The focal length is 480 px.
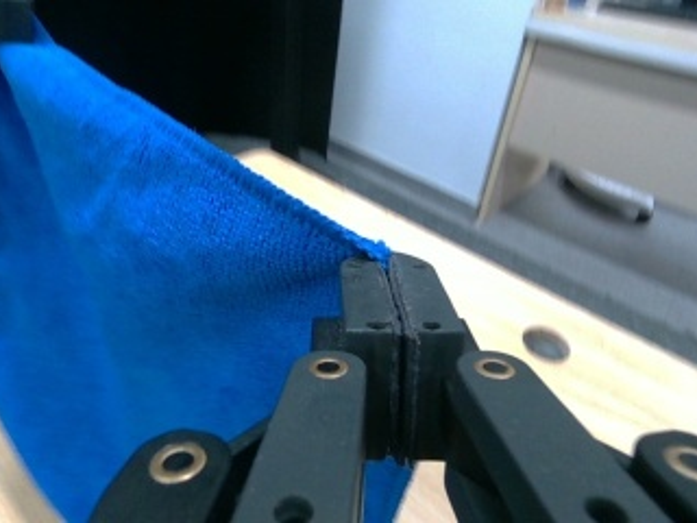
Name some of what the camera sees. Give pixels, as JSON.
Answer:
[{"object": "towel", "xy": [142, 295]}]

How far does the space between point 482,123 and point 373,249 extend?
1634mm

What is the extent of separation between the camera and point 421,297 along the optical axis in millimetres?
89

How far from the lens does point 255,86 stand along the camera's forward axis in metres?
1.681

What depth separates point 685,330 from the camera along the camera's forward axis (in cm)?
142.1

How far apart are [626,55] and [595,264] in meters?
0.677

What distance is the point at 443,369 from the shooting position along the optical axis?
77 mm

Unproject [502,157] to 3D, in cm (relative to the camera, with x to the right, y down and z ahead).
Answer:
(52.8, -35.7, 163.7)

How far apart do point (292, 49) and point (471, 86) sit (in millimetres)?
606

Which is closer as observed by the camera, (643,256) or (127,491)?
(127,491)

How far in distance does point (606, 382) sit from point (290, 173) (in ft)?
1.722

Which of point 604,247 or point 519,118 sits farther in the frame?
point 604,247

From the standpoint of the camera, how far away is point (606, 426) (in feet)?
1.423

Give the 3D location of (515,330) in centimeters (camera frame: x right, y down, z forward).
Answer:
(18.3, 7.5, 52.3)

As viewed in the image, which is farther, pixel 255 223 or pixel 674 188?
pixel 674 188

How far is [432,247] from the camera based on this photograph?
2.082 feet

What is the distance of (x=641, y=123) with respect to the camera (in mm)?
1349

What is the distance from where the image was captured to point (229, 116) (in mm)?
1671
